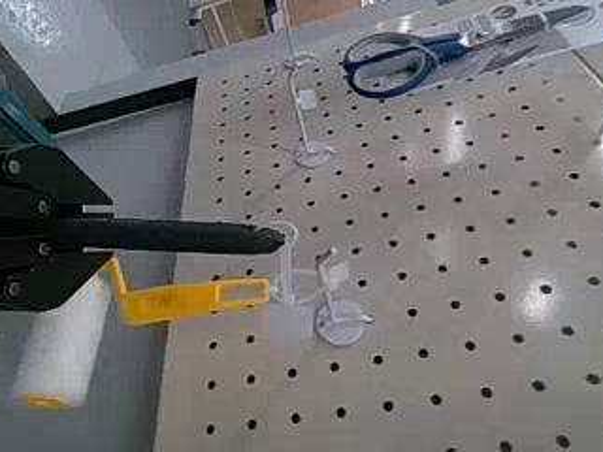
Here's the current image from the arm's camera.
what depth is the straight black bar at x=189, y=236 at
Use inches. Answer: 4.8 in.
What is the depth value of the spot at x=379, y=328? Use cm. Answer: 28.1 cm.
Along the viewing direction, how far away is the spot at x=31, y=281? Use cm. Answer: 10.6 cm.
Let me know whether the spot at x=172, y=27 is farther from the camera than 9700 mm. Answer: No.
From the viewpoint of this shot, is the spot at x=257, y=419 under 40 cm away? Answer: Yes.
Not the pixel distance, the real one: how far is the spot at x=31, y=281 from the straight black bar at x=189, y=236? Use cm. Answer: 4.4 cm.
